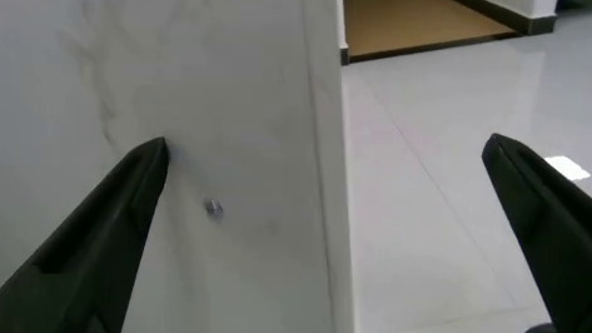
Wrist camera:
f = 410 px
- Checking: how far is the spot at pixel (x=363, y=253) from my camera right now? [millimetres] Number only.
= 964
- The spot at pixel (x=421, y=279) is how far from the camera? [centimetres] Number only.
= 85.6
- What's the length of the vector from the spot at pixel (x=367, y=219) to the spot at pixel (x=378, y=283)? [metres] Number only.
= 0.204
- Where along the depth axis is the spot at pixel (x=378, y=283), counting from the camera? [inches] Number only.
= 34.5
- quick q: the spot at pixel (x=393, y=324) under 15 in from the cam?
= no
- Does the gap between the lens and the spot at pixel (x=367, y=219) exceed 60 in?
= no
